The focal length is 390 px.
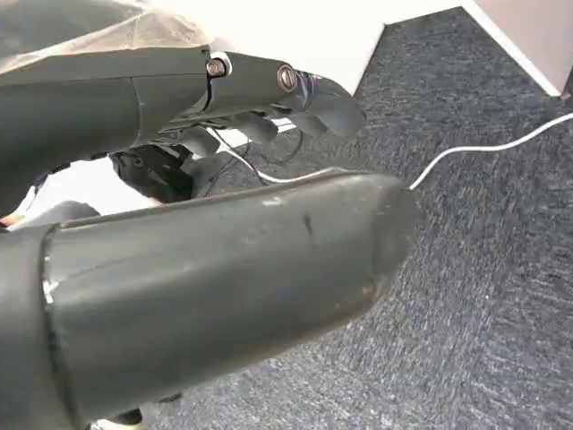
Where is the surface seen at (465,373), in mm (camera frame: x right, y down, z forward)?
(265, 236, 584)

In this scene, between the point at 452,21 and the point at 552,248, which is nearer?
the point at 552,248

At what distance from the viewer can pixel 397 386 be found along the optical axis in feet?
2.08

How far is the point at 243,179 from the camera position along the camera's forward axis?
1.20 m

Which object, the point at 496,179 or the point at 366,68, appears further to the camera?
the point at 366,68

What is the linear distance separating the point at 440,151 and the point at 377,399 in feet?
1.58

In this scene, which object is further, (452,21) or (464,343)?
(452,21)

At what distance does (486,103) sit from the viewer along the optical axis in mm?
771

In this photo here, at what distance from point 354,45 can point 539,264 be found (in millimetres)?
781

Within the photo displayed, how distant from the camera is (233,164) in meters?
1.27

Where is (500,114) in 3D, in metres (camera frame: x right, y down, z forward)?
(0.400, -0.189, 0.741)

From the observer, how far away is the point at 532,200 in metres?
0.64

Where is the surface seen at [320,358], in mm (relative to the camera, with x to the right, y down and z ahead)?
(66, 280, 749)

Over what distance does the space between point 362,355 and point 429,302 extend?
152 millimetres

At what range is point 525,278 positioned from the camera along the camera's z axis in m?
0.59

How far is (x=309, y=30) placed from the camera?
1125mm

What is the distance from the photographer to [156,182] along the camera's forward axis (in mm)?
1273

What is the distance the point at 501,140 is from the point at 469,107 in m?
0.11

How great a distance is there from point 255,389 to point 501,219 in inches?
22.71

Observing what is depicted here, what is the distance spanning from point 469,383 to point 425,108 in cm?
55.9

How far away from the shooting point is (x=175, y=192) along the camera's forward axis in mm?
1316
